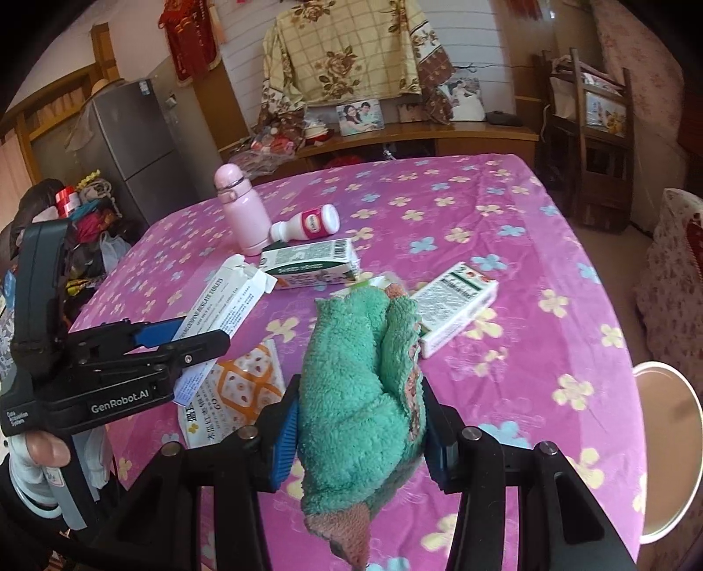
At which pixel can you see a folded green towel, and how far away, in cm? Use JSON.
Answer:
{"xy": [364, 374], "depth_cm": 9.9}

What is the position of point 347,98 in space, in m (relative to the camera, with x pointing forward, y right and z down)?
(1.195, -0.049, -1.206)

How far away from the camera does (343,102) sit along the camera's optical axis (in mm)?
1216

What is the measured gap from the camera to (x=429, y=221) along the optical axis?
39.4cm

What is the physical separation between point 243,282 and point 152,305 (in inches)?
17.27

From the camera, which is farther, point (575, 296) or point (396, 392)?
point (575, 296)

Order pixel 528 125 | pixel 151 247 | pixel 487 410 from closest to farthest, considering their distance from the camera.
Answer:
pixel 487 410 → pixel 151 247 → pixel 528 125

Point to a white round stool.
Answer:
(668, 439)

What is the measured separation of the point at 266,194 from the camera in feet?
2.31

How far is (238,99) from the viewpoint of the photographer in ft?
4.28

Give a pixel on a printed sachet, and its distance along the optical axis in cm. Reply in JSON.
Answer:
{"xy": [237, 390], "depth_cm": 22.8}

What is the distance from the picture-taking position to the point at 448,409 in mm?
91

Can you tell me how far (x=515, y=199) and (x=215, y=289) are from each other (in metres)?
0.48

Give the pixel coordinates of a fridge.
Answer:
[128,149]

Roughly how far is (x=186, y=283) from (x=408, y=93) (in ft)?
4.24

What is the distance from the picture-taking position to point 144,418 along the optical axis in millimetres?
252

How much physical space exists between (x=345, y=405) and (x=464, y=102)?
66.21 inches

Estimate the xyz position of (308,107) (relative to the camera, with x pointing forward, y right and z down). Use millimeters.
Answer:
(1265, -285, -1211)

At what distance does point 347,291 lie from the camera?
29.7cm

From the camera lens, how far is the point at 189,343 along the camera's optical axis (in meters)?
0.14

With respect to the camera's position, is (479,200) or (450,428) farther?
(479,200)
